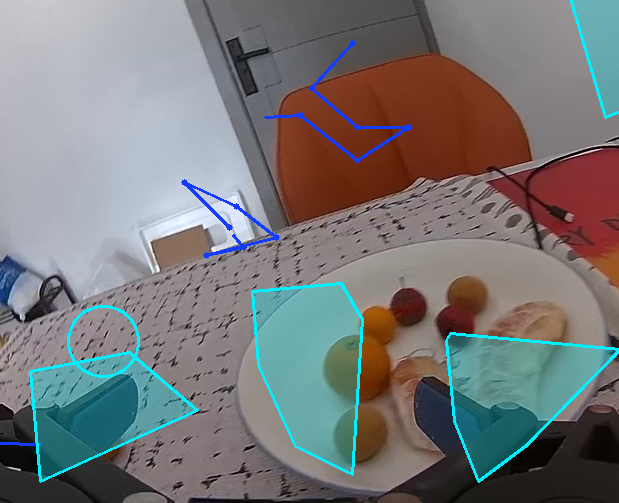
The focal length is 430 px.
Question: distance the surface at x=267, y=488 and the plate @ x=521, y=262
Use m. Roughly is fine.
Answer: About 0.20 metres apart.

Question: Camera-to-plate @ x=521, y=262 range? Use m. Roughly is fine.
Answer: The depth is 0.25 metres.

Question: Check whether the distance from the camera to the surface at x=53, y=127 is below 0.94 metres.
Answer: No

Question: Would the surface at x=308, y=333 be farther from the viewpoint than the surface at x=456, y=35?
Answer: No

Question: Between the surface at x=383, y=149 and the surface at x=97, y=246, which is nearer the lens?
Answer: The surface at x=383, y=149, by the look of it.

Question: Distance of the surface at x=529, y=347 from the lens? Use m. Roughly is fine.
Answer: Somewhere near 0.20 metres.

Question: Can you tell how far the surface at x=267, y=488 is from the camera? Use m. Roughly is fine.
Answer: It's roughly 0.20 metres from the lens.

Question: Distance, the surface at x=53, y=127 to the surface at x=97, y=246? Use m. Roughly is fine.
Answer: That's roughly 0.57 metres.

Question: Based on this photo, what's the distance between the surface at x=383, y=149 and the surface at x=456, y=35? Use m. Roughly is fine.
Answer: roughly 0.92 metres

